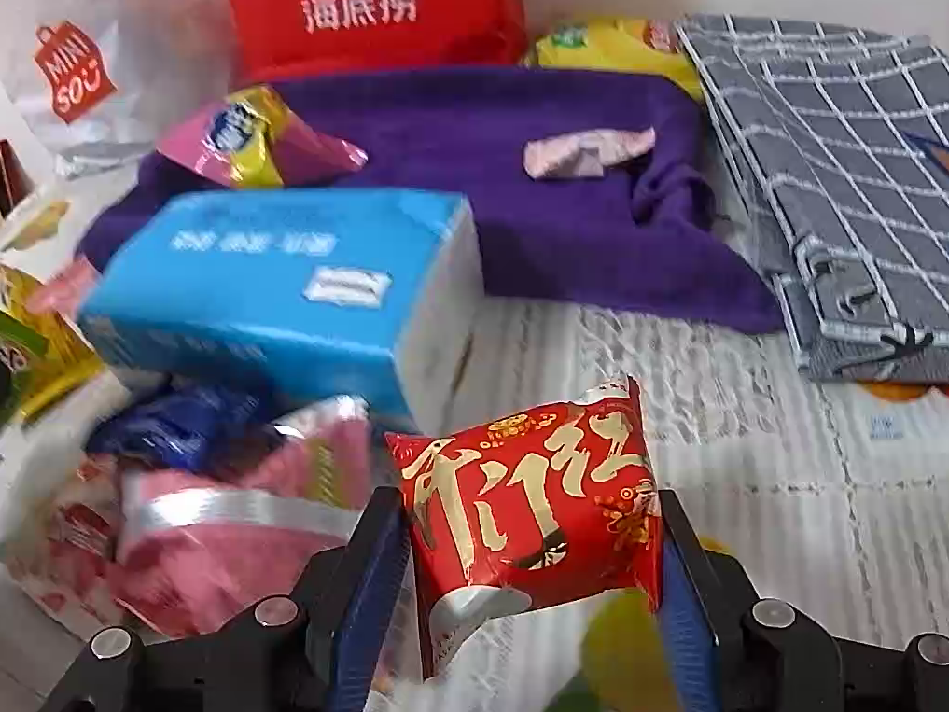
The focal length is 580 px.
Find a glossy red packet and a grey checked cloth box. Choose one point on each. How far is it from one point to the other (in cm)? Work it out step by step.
Glossy red packet: at (531, 510), depth ≈ 10.0 cm
Grey checked cloth box: at (920, 244), depth ≈ 23.6 cm
Gap across the image ≈ 21.5 cm
Depth gap = 23.6 − 10.0 = 13.6 cm
Distance = √(gap across the image² + depth gap²) = √(21.5² + 13.6²) = 25.4 cm
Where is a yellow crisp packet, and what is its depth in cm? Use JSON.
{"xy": [70, 363], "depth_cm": 22.9}
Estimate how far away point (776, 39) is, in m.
0.363
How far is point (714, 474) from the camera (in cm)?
18.8
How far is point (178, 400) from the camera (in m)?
0.163
